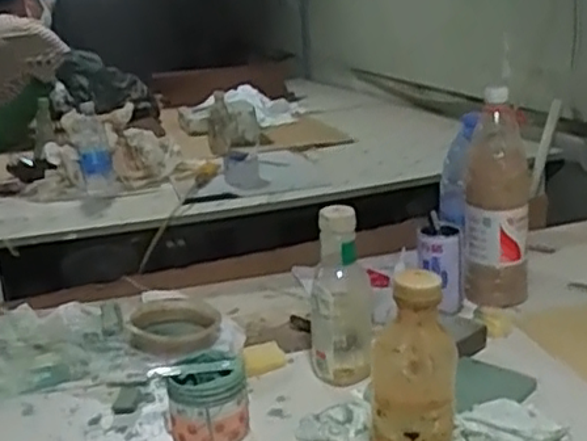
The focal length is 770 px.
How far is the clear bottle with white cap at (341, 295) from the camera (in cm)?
88.6
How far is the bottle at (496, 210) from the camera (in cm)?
109.1
